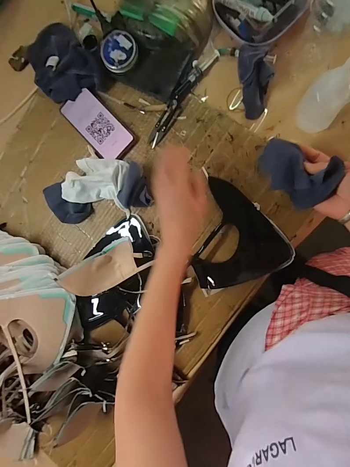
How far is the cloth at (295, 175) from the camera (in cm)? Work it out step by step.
Edges: (258, 160), (339, 185)
Actual span parallel to the image plane ~ 12.9 cm
Apparent span = sqrt((339 - 258)**2 + (185 - 160)**2) = 85 px
Focal length ~ 270 px
Distance = focal length * actual span / apparent span = 270 * 12.9 / 85 = 41.0 cm
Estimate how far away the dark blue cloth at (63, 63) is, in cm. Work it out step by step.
Edges: (50, 24), (74, 100)
Actual span parallel to the image plane ~ 15.8 cm
Apparent span = sqrt((74 - 50)**2 + (100 - 24)**2) = 80 px
Distance = focal length * actual span / apparent span = 270 * 15.8 / 80 = 53.3 cm
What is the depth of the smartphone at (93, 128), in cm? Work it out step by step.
Edges: (67, 101), (120, 156)
Actual span parallel to the image plane ~ 15.4 cm
Apparent span = sqrt((120 - 67)**2 + (156 - 101)**2) = 76 px
Distance = focal length * actual span / apparent span = 270 * 15.4 / 76 = 54.7 cm
